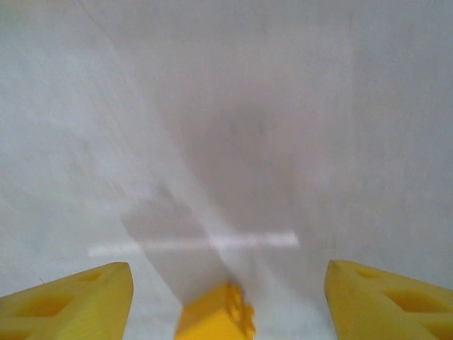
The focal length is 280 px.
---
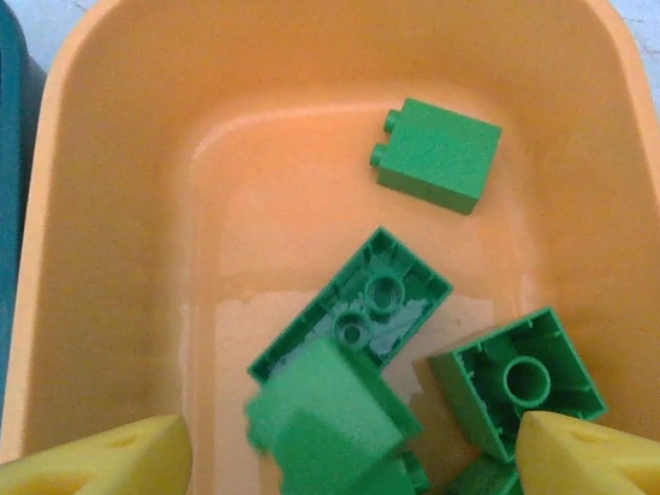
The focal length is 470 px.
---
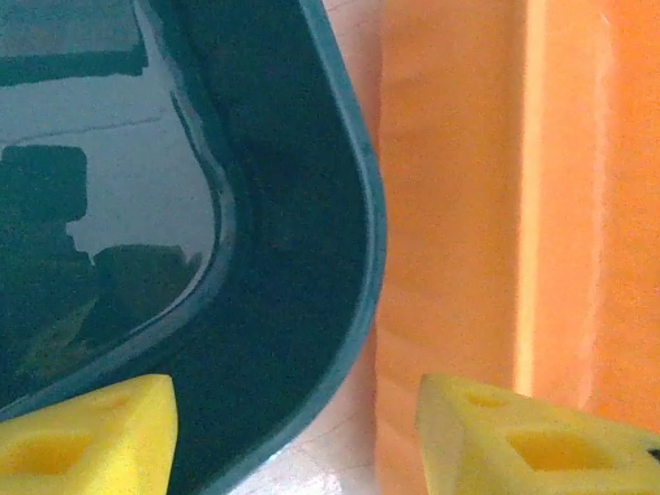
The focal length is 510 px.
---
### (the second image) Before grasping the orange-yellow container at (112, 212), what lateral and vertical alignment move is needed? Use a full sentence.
Aligning the claw with the orange-yellow container at (112, 212) in the gripper's frame takes 0.076 meters to the left and 0.021 meters up.

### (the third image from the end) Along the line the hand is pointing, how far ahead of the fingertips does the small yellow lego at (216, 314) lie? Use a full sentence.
Looking down the gripper's axis, the fingertips are behind the small yellow lego at (216, 314) by 0.041 meters.

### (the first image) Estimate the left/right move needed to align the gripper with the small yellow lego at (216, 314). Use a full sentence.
The lateral offset of the small yellow lego at (216, 314) from the gripper fingertips is 0.006 meters to the left.

